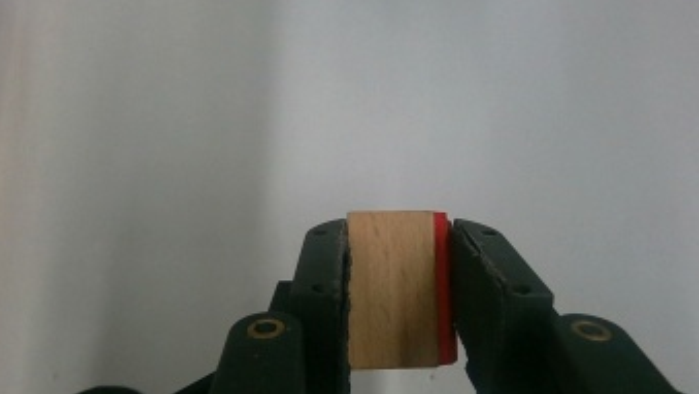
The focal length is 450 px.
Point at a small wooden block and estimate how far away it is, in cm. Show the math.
Pixel: (394, 314)
Endpoints: (395, 213), (401, 368)
Span in pixels = √((401 - 395)² + (368 - 213)²) = 155 px
Actual span ≈ 2.9 cm
Depth = focal length · actual span / span in pixels = 450 · 2.9 / 155 = 8.4 cm
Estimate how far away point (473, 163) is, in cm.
16.7
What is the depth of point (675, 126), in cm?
17.0
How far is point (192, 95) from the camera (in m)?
0.17
